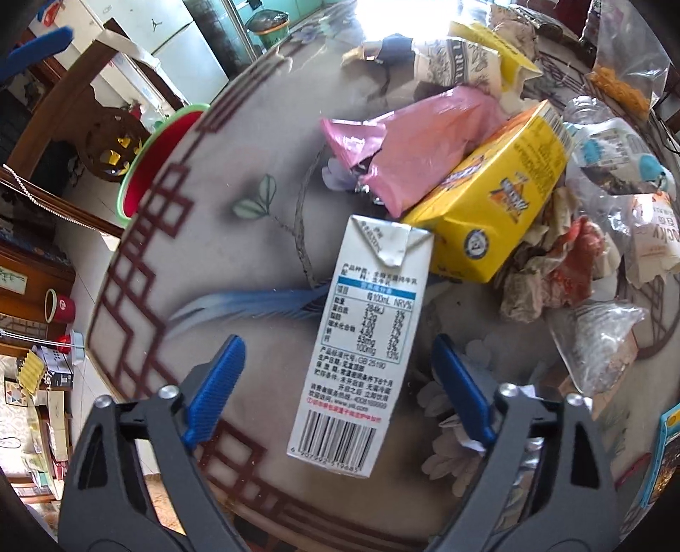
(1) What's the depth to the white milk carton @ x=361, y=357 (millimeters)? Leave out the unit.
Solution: 97
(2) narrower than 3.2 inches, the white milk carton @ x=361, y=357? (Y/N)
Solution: Y.
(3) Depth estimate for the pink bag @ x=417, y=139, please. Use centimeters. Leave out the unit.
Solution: 14
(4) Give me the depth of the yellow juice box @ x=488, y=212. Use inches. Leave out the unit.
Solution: 4
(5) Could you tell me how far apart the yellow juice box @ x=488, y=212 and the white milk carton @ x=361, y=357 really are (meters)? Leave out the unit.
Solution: 0.08
